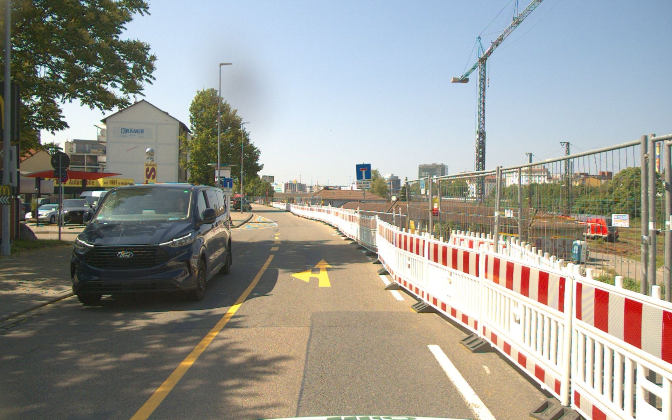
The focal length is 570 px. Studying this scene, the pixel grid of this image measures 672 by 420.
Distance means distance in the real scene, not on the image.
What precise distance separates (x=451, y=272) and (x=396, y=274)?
3361 millimetres

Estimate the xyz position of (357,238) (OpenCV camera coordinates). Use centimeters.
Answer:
(58, 111, 2071)

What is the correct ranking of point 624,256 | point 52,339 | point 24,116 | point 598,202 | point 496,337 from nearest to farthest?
1. point 598,202
2. point 496,337
3. point 52,339
4. point 24,116
5. point 624,256

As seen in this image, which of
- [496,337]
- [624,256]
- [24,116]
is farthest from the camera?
[624,256]

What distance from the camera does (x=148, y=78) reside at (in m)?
19.4

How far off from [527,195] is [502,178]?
381mm

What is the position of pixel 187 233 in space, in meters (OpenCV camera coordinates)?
(-2.49, 0.41, 9.14)

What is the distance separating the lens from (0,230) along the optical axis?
51.6 feet

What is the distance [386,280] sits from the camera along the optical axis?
37.4ft

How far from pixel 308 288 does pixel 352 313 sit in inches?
101

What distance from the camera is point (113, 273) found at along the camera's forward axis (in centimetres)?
871

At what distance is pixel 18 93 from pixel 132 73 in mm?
4298

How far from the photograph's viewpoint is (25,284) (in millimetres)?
10685

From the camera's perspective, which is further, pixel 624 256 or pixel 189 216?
pixel 624 256

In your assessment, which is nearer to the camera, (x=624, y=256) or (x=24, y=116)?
(x=24, y=116)

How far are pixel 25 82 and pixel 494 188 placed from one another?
1619 cm

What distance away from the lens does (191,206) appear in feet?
36.6

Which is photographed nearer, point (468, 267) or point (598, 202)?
point (598, 202)

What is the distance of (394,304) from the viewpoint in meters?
8.81

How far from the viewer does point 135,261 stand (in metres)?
8.81

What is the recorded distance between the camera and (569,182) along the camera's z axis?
5245 mm

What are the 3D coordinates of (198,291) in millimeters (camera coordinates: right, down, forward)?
(-2381, 1351, 9437)

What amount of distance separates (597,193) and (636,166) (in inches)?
24.1
